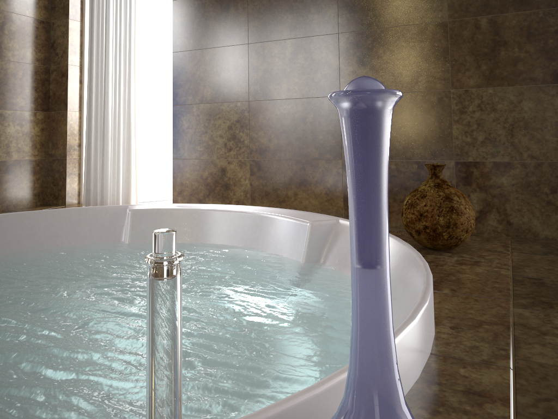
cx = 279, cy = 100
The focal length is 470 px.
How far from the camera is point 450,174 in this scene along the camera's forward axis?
2364mm

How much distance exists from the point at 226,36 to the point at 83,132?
5.02ft

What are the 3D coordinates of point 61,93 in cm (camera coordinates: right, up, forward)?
(-167, 6, 363)

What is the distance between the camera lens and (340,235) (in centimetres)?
156

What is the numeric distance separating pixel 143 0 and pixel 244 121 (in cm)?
177

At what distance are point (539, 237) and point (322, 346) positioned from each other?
1.69 m

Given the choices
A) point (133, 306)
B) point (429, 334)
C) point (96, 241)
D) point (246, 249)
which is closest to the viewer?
point (429, 334)

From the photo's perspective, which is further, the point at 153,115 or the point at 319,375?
the point at 153,115

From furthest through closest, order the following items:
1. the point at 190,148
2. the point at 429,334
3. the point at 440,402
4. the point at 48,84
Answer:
the point at 48,84, the point at 190,148, the point at 429,334, the point at 440,402

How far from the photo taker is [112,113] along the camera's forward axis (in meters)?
3.34

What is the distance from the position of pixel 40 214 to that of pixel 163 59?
231cm

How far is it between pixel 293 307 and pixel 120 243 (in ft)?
3.28

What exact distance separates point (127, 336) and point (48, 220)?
1096mm

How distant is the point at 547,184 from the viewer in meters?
2.18

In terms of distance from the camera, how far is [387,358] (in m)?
0.32

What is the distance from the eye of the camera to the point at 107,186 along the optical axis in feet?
10.8

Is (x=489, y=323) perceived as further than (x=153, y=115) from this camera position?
No

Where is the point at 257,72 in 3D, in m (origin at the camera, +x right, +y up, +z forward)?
(-0.13, 0.18, 2.89)

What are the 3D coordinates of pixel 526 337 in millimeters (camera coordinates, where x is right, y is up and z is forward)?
(597, -569, 1136)

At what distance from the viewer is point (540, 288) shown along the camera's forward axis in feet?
4.89

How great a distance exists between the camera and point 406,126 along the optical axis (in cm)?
247

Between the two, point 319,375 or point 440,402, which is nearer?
point 440,402

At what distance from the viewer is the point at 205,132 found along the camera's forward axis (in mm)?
3025
